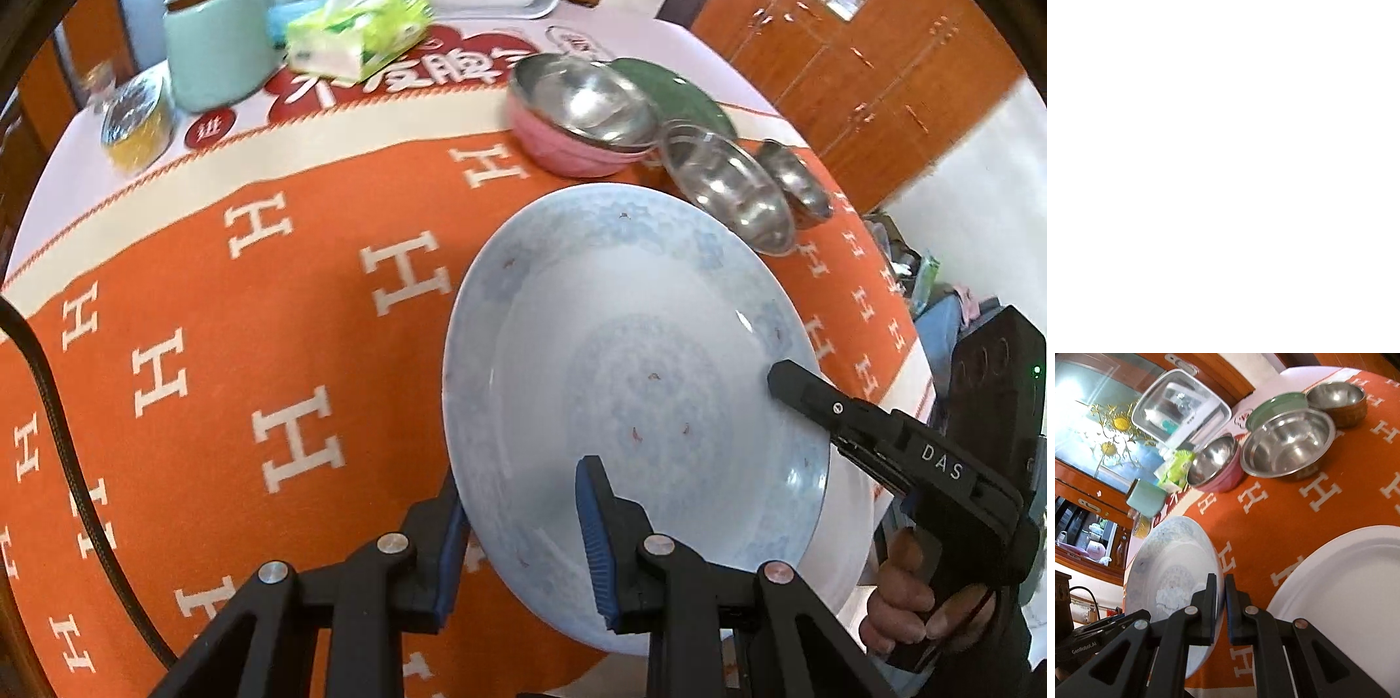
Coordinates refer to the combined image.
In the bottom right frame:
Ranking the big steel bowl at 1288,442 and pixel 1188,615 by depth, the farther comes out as the big steel bowl at 1288,442.
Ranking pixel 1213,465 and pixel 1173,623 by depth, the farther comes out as pixel 1213,465.
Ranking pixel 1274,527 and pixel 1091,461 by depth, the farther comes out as pixel 1091,461.
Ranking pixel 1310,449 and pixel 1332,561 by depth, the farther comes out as pixel 1310,449.
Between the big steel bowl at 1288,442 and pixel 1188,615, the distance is 273 millimeters.
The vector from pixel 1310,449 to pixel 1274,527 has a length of 136 millimeters.
